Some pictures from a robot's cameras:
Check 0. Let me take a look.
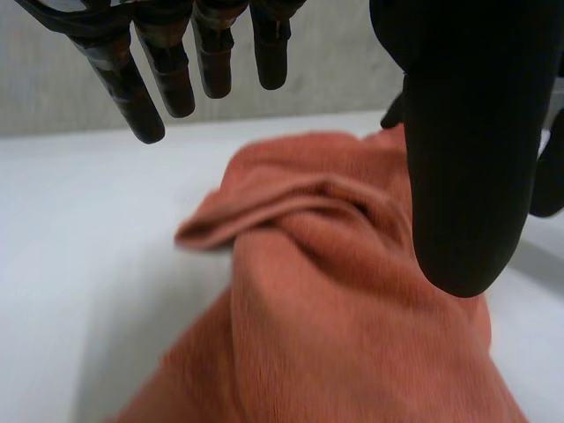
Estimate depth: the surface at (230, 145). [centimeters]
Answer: 62.5 cm
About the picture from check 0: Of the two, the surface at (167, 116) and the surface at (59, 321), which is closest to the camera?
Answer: The surface at (59, 321)
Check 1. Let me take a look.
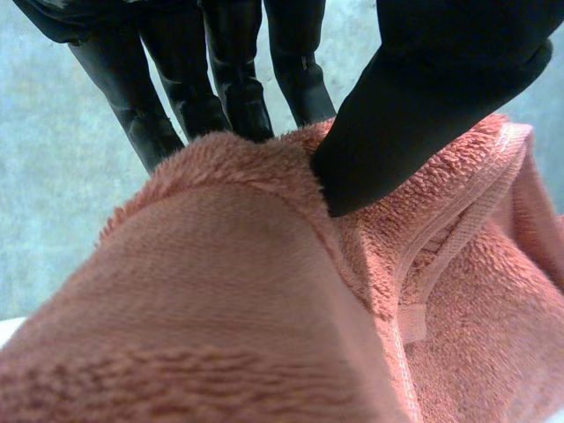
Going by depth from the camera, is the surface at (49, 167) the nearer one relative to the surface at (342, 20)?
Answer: Yes
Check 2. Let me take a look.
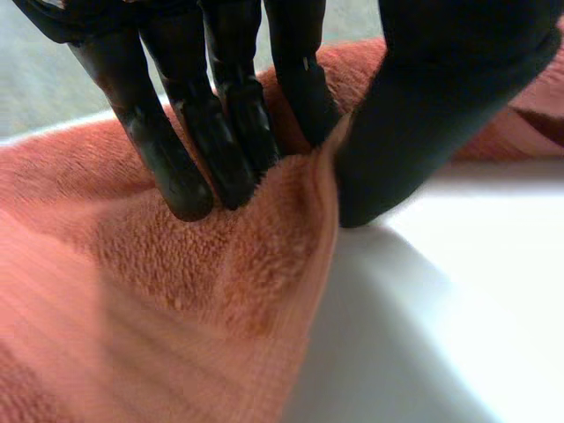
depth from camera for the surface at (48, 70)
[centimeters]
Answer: 54.5 cm
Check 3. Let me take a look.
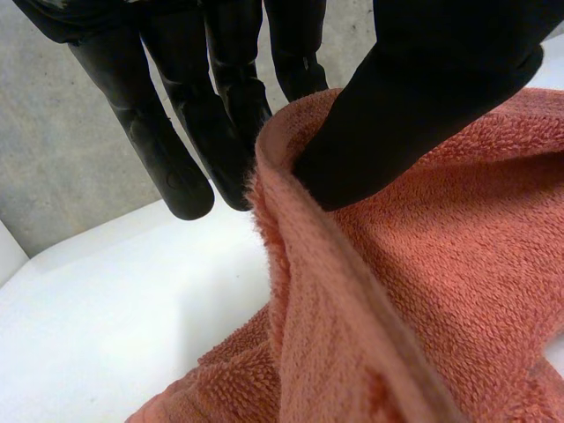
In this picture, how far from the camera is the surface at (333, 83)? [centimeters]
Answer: 62.6 cm
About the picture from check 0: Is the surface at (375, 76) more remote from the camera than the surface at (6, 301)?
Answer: Yes
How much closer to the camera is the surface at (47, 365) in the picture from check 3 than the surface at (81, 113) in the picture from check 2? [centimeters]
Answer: 31.3 cm
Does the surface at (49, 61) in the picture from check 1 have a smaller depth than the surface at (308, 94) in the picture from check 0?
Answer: Yes
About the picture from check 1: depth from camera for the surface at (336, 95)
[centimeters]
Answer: 76.4 cm
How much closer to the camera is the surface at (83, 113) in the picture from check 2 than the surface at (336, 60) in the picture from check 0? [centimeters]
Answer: 20.8 cm
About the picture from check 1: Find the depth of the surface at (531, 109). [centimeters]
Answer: 88.0 cm
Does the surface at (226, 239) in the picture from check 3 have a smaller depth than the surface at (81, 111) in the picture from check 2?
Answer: Yes
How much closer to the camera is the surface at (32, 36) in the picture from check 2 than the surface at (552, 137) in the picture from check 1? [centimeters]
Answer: 38.7 cm
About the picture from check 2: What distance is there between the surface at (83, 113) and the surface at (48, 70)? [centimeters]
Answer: 7.7 cm
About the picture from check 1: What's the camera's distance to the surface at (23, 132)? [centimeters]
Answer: 61.0 cm
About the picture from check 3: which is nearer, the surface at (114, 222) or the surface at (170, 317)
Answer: The surface at (170, 317)
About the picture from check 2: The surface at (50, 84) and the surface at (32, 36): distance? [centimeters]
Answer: 6.9 cm
